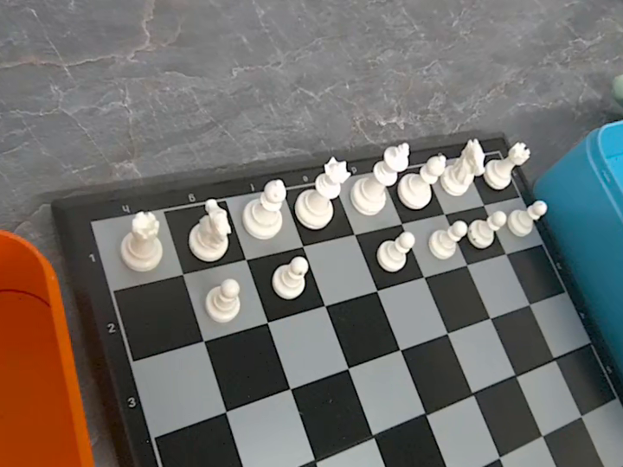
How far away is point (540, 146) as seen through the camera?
421 mm

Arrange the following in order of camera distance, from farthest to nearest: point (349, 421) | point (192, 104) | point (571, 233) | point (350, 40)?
1. point (350, 40)
2. point (571, 233)
3. point (192, 104)
4. point (349, 421)

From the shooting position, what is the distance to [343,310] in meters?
0.290

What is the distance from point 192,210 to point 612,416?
25.5 centimetres

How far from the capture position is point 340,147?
0.359 meters

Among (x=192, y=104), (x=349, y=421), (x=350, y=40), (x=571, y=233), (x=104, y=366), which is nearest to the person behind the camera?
(x=104, y=366)

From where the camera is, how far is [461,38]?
1.455 ft

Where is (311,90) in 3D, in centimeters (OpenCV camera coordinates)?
(0.1, -8.1, 37.1)

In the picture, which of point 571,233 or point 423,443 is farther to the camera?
point 571,233

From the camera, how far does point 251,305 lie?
27.5cm

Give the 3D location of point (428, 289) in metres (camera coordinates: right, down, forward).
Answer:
(0.064, 0.030, 0.313)

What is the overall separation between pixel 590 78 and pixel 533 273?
8.53 inches

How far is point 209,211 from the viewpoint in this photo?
0.852ft

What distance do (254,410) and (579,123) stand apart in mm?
339

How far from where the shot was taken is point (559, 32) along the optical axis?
0.492 metres

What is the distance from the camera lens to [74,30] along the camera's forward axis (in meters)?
0.331

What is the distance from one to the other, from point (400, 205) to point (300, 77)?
10.3 cm

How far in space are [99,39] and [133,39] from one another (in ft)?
0.059

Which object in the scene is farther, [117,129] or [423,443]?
[117,129]

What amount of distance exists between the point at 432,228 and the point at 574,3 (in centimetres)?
30.9

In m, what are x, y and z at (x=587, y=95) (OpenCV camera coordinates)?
(0.221, -0.101, 0.468)

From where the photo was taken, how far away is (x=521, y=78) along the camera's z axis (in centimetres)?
44.8
